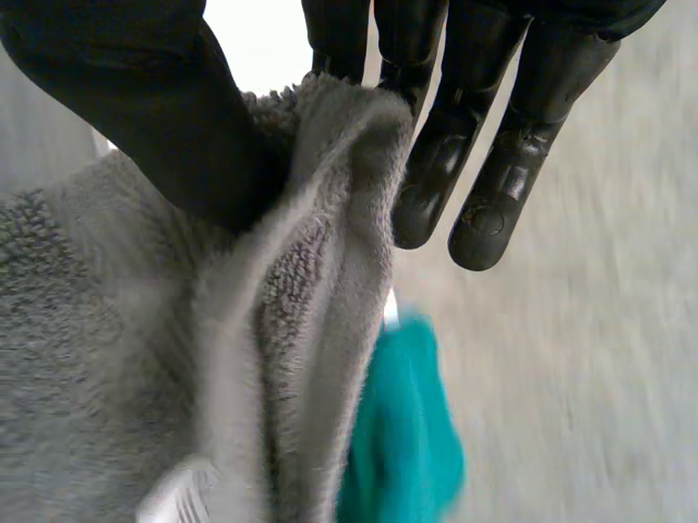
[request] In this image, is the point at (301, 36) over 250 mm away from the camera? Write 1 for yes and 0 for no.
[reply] 1
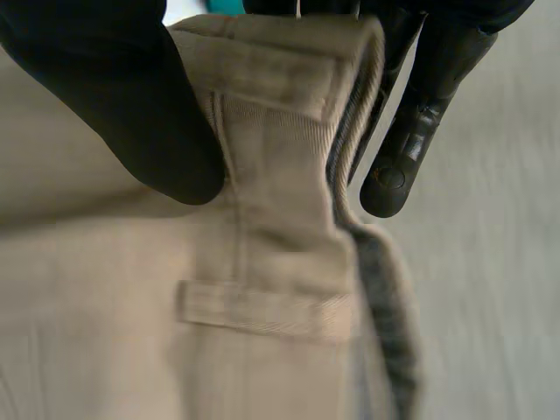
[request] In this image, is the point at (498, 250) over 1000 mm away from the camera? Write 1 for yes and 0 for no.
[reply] 0
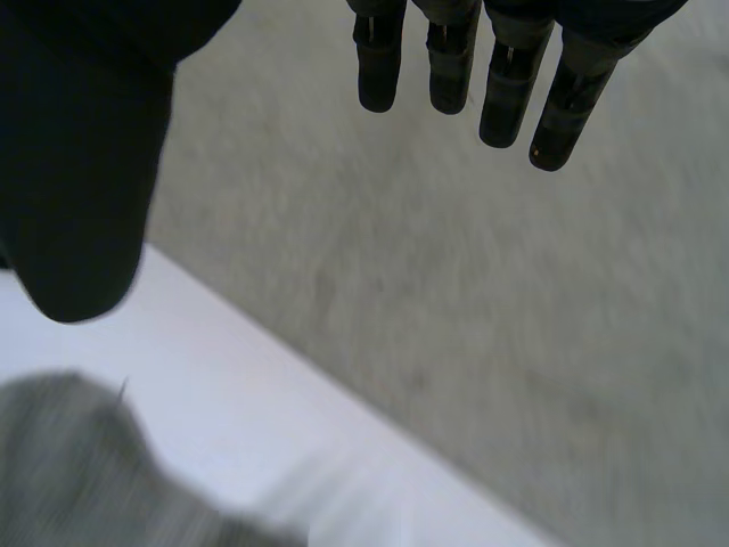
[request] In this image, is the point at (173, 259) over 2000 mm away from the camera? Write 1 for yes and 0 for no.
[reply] 0
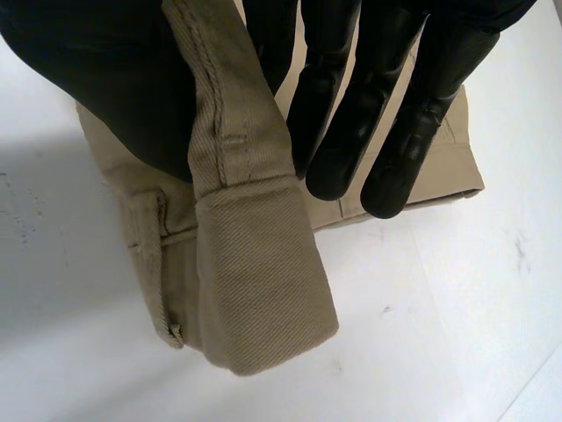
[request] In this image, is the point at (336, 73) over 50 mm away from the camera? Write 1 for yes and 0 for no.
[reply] 1
